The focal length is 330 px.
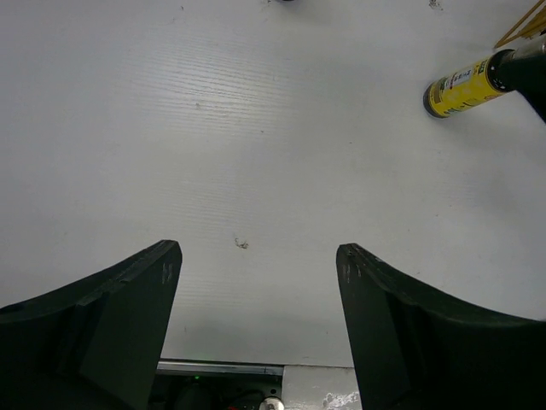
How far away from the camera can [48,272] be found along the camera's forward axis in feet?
1.184

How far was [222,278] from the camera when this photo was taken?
37.8cm

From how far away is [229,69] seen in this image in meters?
0.366

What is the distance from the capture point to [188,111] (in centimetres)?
36.5

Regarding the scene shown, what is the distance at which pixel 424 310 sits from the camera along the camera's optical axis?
74 mm

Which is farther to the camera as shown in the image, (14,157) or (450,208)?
(450,208)

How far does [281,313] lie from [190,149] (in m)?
0.213

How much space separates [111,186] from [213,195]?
0.111 metres

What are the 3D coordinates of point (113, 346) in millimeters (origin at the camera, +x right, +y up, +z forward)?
(-40, -35, 85)

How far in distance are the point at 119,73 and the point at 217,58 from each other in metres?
0.108

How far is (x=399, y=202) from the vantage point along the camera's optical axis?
391 mm

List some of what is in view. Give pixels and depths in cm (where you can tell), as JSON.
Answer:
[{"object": "yellow-labelled bottle", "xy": [465, 85], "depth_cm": 31.8}, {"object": "basket", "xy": [522, 27]}]

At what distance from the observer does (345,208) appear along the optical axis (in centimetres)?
38.6

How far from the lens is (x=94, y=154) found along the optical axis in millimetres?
358

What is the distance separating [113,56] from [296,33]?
0.202 meters

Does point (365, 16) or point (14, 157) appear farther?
point (365, 16)

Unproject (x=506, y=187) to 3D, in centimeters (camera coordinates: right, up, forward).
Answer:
(28.9, 2.8, 40.2)
